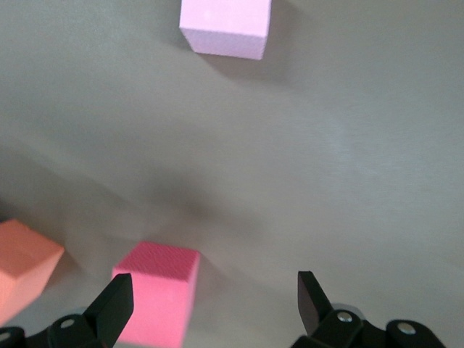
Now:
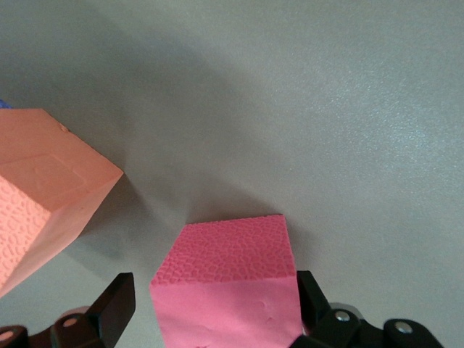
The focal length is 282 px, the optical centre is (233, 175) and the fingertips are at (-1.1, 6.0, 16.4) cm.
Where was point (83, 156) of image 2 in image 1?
[34, 243]
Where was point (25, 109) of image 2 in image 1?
[5, 222]
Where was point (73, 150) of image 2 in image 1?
[30, 241]
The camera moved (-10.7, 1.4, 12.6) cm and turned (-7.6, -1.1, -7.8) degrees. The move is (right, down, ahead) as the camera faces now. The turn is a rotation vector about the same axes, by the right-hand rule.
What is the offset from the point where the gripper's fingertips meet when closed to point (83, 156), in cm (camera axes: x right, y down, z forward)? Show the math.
In image 1: (34, 243)
Lens distortion: too large to triangulate
Depth ~ 14.5 cm
Right of the camera = (x - centre x) * depth / focal length = (83 - 233) * 14.5 / 282 = -7.7 cm
Down from the camera = (y - centre y) * depth / focal length = (156 - 175) * 14.5 / 282 = -1.0 cm
From the fingertips = (right, down, depth) - fingertips = (-7.7, -1.0, 14.5) - (-1.1, 6.0, 16.4) = (-6.6, -7.0, -1.9) cm
Would the fingertips close on that exact spot? no
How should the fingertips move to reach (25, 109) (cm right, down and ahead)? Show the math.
In image 1: (5, 222)
Lens distortion: small
With the camera's turn undone = (5, 222) rotated by (7.6, 1.1, 7.8) degrees = (13, 154)
Parallax in y = 154 - 109 = 45 px
Pixels from centre = 154 - 175 = -21 px
Depth = (focal length * move down - pixels from centre * move ahead) / parallax = (282 * 1.4 - (-21) * 12.6) / 45 = (394.8 - (-264.6)) / 45 = 659.4 / 45 = 14.7 cm
Right of the camera ~ -11.0 cm
Down from the camera ~ -3.5 cm
From the fingertips = (right, down, depth) - fingertips = (-11.0, -3.5, 14.7) - (-1.1, 6.0, 16.4) = (-9.9, -9.5, -1.7) cm
Would the fingertips close on that exact spot? no
